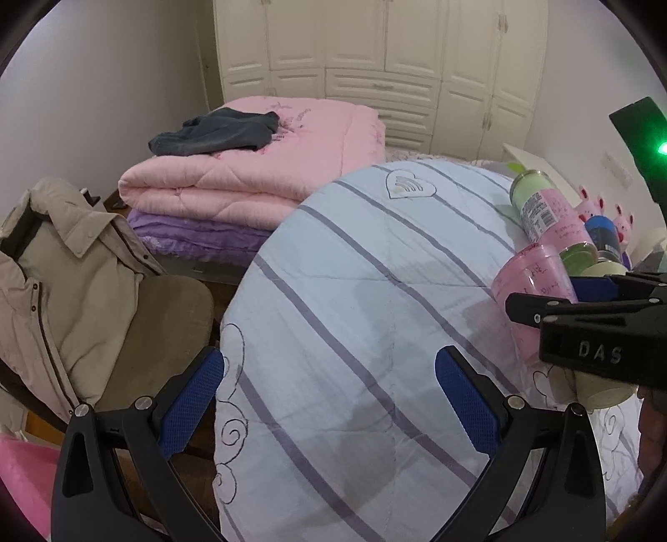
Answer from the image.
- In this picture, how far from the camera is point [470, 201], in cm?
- 25.9cm
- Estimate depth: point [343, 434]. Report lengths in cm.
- 11.8cm
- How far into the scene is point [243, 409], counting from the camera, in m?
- 0.126m
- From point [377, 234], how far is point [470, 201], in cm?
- 14.0cm
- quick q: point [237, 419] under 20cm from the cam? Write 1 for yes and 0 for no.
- 1
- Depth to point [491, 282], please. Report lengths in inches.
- 7.3in
